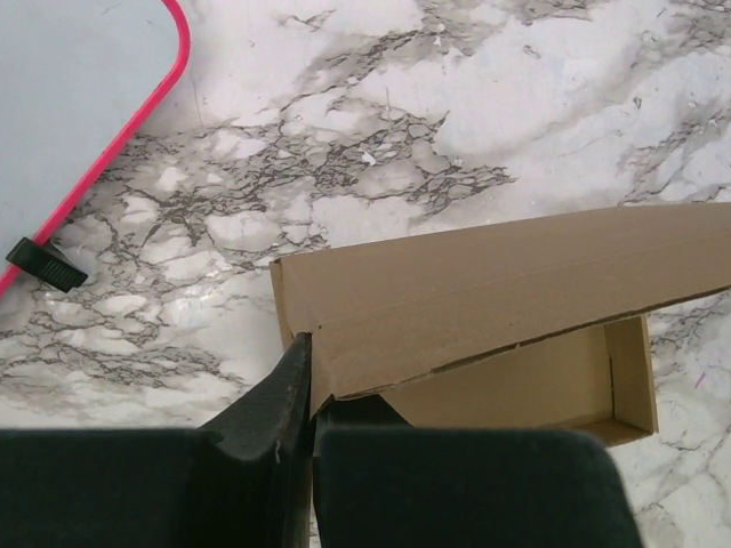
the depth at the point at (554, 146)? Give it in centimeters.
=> 31.6
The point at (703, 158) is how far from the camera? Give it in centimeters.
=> 33.7
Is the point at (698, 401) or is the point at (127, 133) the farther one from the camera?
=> point at (698, 401)
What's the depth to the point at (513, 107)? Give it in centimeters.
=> 31.1
